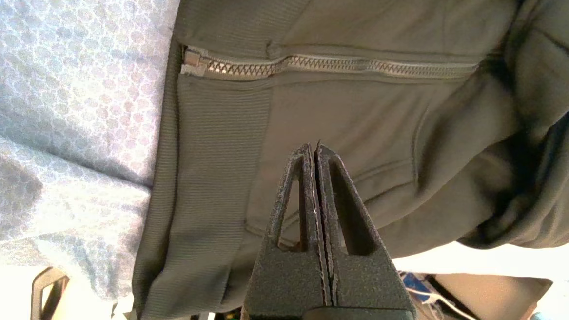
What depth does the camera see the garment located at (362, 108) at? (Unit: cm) 24.9 centimetres.
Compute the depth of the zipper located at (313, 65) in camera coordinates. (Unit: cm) 21.3 centimetres.
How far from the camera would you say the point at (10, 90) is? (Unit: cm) 16.4 centimetres.
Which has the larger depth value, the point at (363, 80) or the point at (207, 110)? The point at (363, 80).
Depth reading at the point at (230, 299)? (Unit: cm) 26.6 centimetres.
